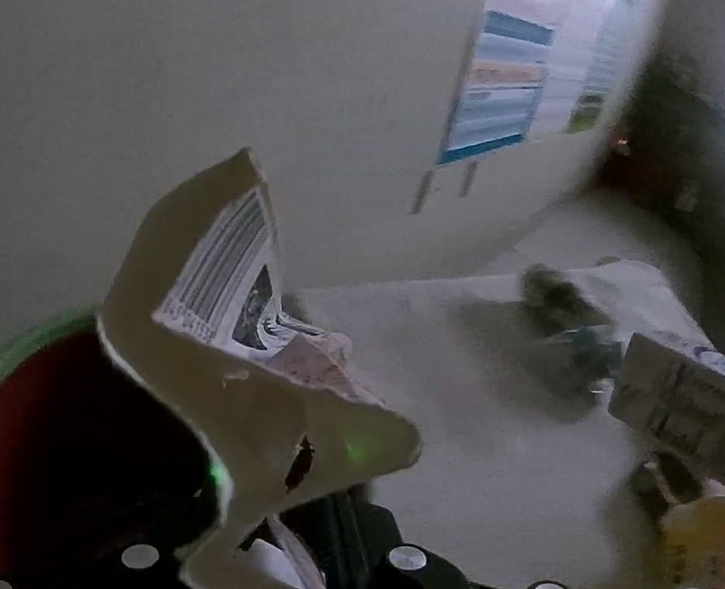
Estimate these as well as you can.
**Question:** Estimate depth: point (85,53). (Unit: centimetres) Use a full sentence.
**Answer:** Point (85,53) is at a depth of 27.3 cm.

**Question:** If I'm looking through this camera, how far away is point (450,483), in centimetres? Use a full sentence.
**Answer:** Looking through the camera, point (450,483) is about 28.3 cm away.

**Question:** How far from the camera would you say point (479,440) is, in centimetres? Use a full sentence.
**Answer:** Point (479,440) is at a depth of 31.5 cm.

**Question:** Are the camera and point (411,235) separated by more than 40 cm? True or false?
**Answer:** true

